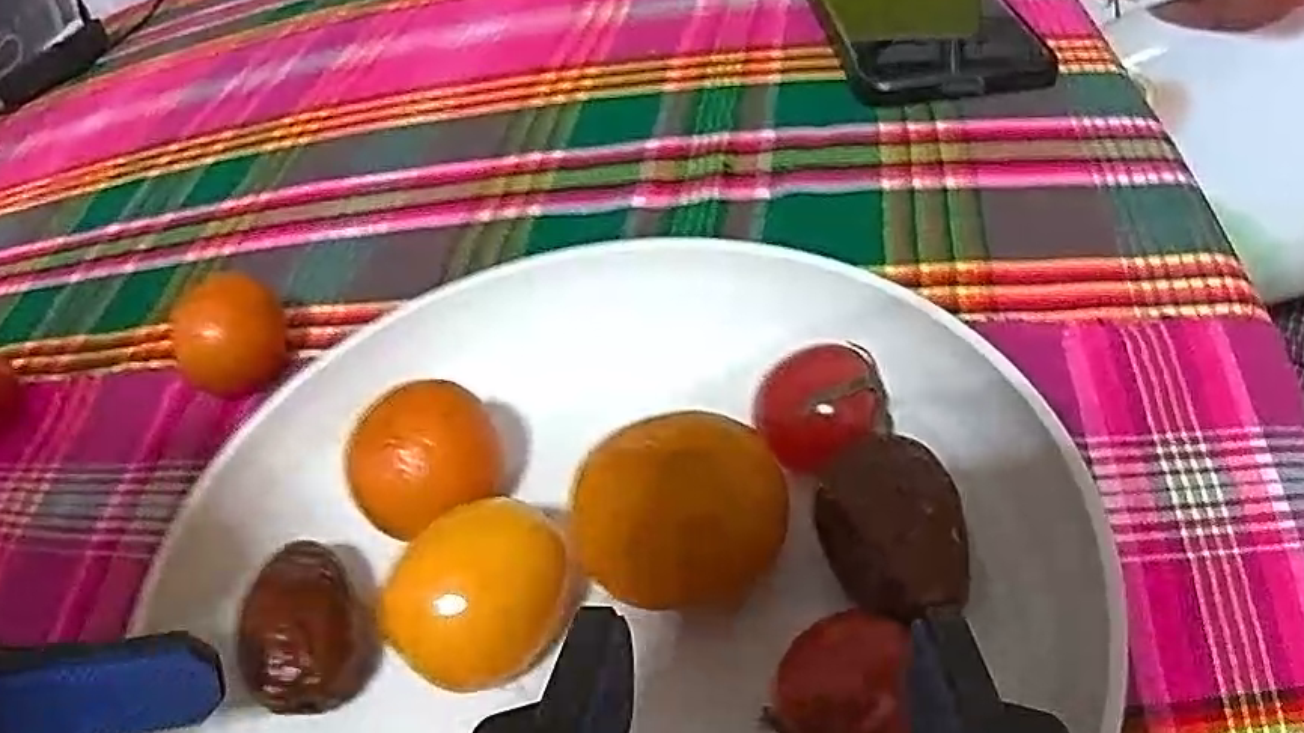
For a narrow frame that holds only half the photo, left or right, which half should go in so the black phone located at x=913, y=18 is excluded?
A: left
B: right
A
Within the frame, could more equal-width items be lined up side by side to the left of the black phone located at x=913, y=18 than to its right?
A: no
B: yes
B
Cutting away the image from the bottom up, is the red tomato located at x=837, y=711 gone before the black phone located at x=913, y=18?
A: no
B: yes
B
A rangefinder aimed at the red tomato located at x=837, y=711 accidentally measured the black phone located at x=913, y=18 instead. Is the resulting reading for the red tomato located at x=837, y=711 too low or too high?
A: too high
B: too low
A
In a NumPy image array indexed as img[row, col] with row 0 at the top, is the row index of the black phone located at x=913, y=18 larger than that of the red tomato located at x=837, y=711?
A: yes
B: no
B
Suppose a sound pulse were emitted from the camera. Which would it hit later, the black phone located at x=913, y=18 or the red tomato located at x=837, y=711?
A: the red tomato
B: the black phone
B
